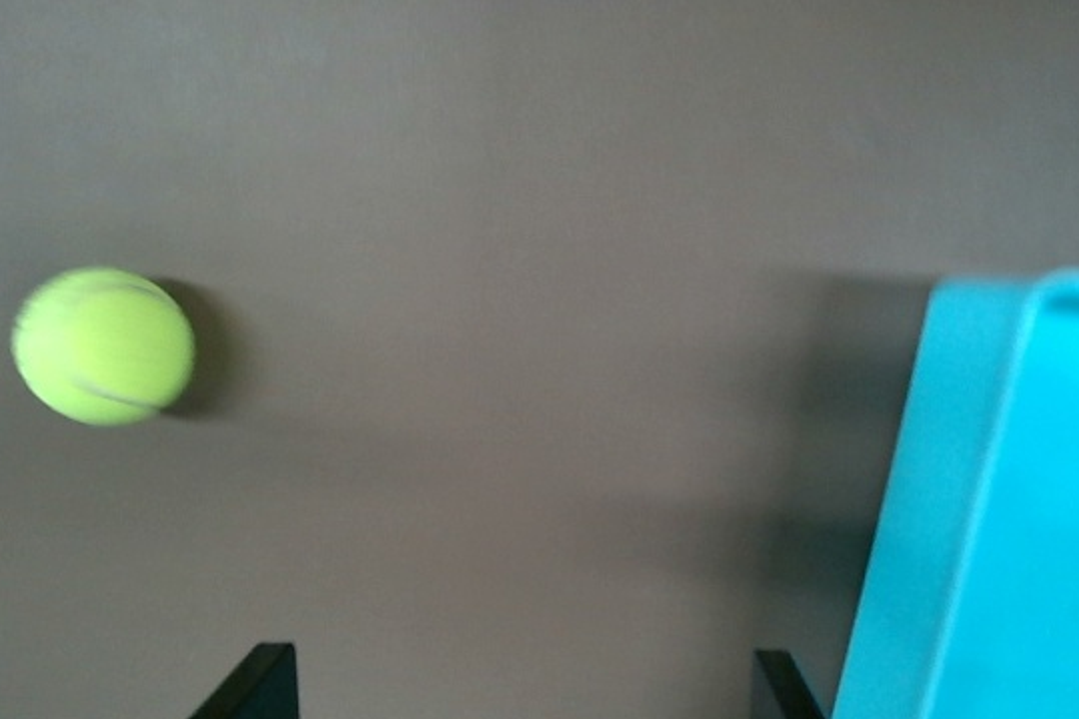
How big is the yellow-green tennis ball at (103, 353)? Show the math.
Real span ≈ 6.8 cm
Opposite edges: (103, 269), (103, 425)
Span in pixels = 425 − 269 = 156 px
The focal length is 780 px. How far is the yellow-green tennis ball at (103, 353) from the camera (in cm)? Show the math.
Distance = focal length × real span ÷ span in pixels = 780 × 6.8 ÷ 156 = 34.0 cm
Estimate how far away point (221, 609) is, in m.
0.414
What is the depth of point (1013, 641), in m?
0.408
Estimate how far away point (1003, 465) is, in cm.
38.4
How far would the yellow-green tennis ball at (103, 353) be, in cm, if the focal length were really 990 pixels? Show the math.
Distance = focal length × real span ÷ span in pixels = 990 × 6.8 ÷ 156 = 43.2 cm
